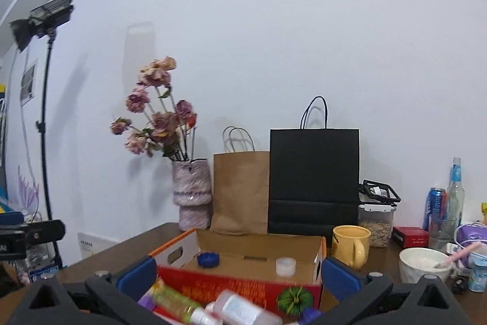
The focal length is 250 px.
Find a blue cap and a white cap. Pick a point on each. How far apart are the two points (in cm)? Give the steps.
Blue cap: at (208, 259), depth ≈ 57.3 cm
White cap: at (286, 265), depth ≈ 52.3 cm
Offset in the image plane ≈ 17.3 cm
Depth offset = 57.3 - 52.3 = 5.0 cm
Distance = sqrt(offset in the image plane^2 + depth offset^2) = sqrt(17.3^2 + 5.0^2) = 18.0 cm
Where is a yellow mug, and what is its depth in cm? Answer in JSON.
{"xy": [352, 246], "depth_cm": 52.2}
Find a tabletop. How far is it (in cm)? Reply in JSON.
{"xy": [383, 262], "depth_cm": 53.6}
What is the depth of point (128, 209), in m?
1.095
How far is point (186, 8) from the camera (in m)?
0.813
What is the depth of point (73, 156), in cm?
120.7
